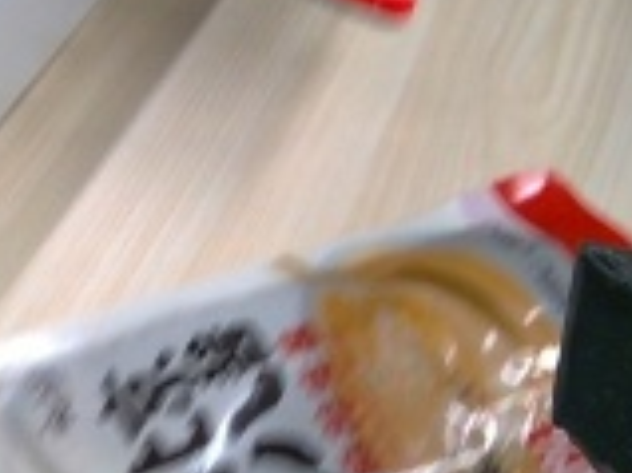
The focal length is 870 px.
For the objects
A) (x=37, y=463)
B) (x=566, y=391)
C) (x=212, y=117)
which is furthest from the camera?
(x=212, y=117)

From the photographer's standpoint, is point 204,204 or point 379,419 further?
point 204,204

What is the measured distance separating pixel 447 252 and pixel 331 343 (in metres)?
0.040

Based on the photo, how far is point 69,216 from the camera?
0.208 meters

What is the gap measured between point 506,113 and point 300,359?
11.2 centimetres

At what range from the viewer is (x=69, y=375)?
18.0cm

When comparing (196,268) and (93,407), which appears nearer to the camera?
(93,407)

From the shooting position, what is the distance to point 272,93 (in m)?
0.243

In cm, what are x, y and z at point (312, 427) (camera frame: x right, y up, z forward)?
(-0.1, -3.7, 16.8)

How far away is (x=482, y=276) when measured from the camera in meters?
0.198

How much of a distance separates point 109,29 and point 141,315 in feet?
0.323

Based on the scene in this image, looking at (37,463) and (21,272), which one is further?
(21,272)

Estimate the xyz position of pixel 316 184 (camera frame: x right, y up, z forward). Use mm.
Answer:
(-1, 13, 227)

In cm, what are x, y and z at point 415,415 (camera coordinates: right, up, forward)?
(1.9, -3.5, 17.3)

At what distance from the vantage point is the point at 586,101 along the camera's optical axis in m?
0.262

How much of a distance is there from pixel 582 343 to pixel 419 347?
0.272 ft

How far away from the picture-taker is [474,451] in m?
0.173

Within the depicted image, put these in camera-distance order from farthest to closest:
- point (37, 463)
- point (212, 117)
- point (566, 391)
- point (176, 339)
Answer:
point (212, 117) > point (176, 339) > point (37, 463) > point (566, 391)

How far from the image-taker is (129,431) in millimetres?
166

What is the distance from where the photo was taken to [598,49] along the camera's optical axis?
277mm

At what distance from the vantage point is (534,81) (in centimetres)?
26.3

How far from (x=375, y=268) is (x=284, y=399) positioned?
4.4cm

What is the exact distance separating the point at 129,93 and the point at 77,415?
0.326ft
